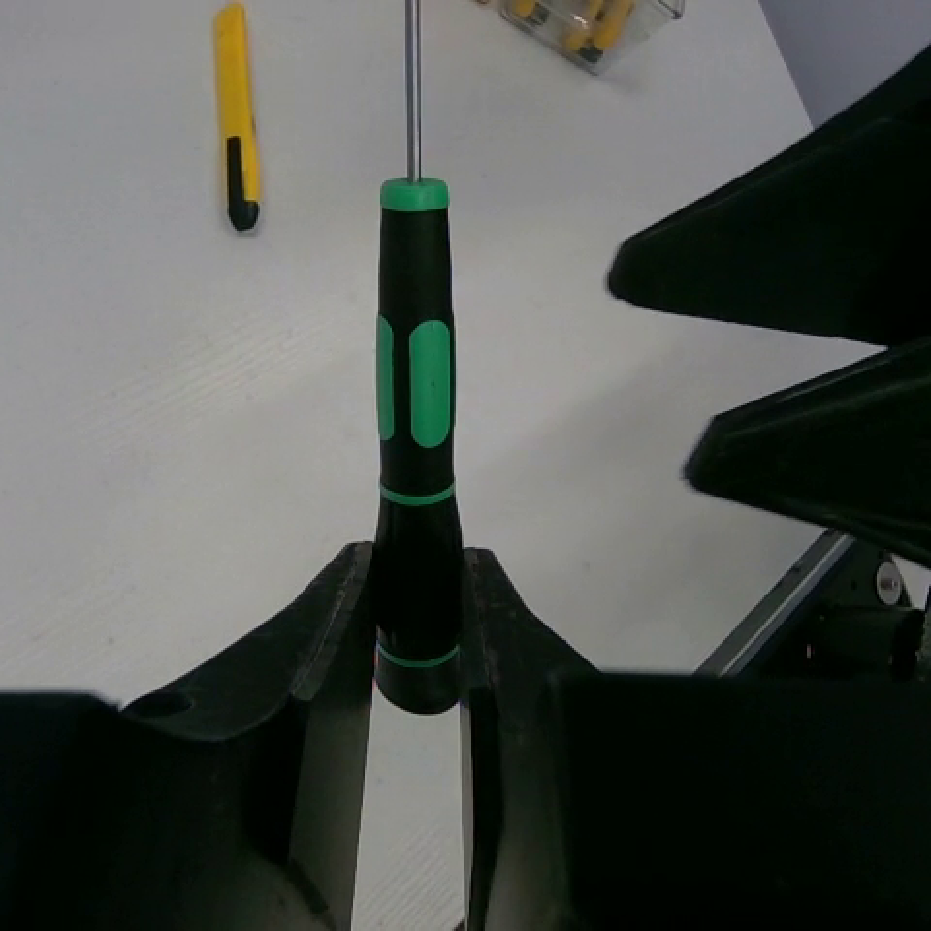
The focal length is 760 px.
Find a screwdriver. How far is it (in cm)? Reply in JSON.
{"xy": [417, 553], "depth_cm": 12.9}
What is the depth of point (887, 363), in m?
0.112
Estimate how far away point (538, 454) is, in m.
0.391
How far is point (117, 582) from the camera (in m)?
0.284
